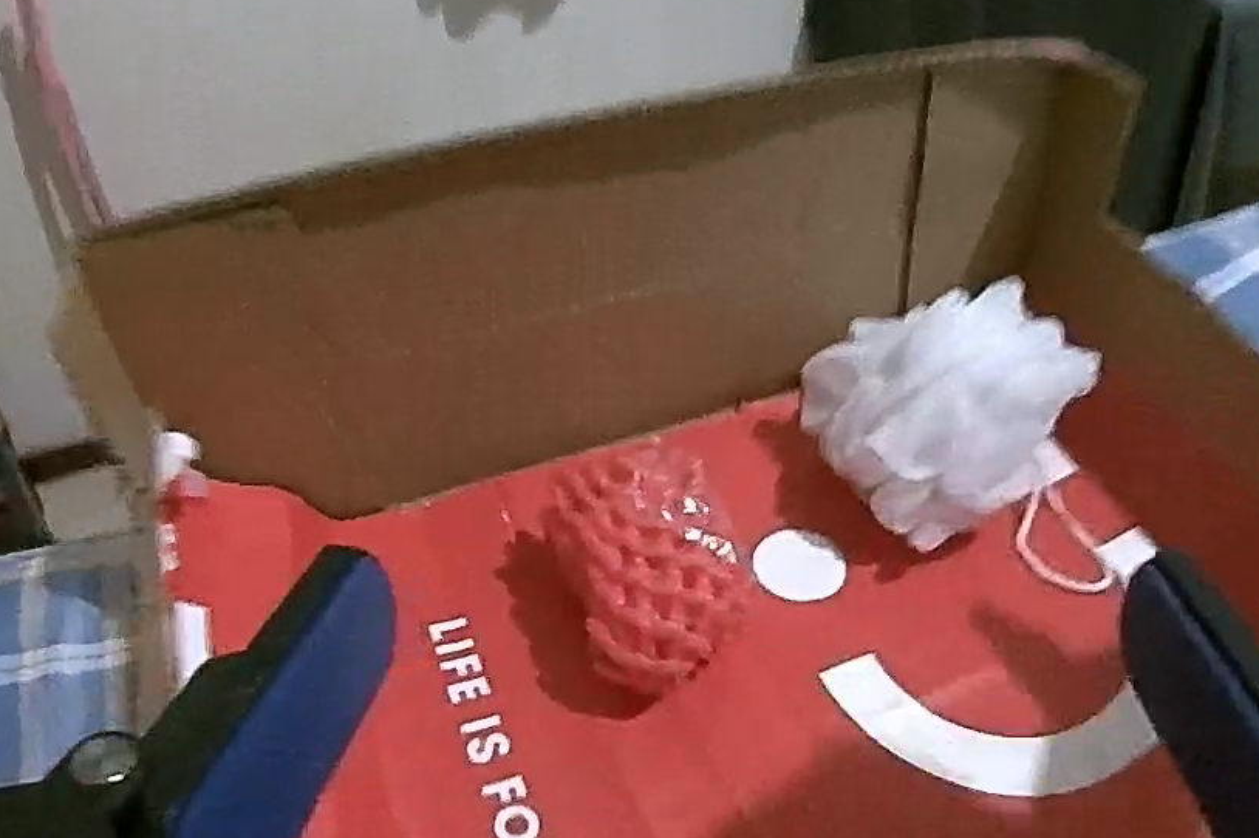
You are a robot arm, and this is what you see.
Does the red knit ball come in narrower than 0.019 m?

No.

For the red knit ball, the stationary target, which direction must the cardboard box @ (393, 331) be moved horizontally in the image?

Right.

To reach the red knit ball in this image, which way should the cardboard box @ (393, 331) go vertically?

Down.

